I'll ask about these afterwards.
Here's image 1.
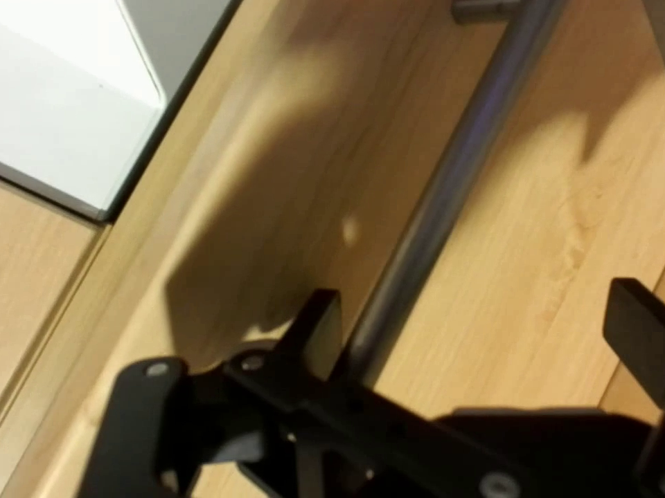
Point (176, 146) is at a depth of 10 in.
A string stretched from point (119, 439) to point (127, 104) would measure 8 in.
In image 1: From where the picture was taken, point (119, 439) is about 4 in away.
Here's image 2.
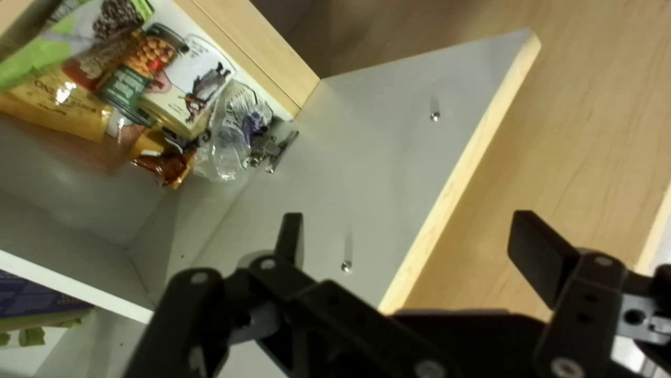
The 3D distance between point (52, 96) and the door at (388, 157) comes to 19 in.
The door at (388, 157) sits 12 in from the camera.
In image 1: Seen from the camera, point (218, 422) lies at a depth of 4 in.
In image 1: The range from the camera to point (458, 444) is 3 in.
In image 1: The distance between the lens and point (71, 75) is 10 in.
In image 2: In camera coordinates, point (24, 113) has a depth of 19 in.
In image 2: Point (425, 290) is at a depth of 11 in.
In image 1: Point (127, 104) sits 10 in from the camera.
